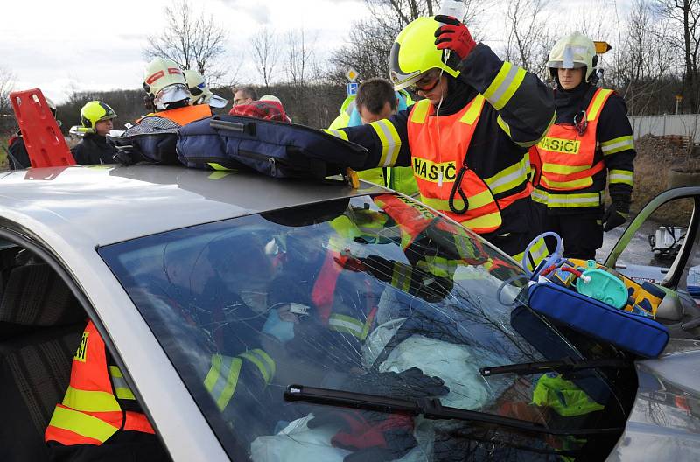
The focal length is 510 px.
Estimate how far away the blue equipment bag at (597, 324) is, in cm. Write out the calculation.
Edge pixels: (527, 292), (667, 345)
Actual span ~ 42.5 cm
Span in the image = sqrt((667 - 527)**2 + (345 - 292)**2) = 150 px
Depth = focal length * actual span / span in the image = 510 * 42.5 / 150 = 144.5 cm
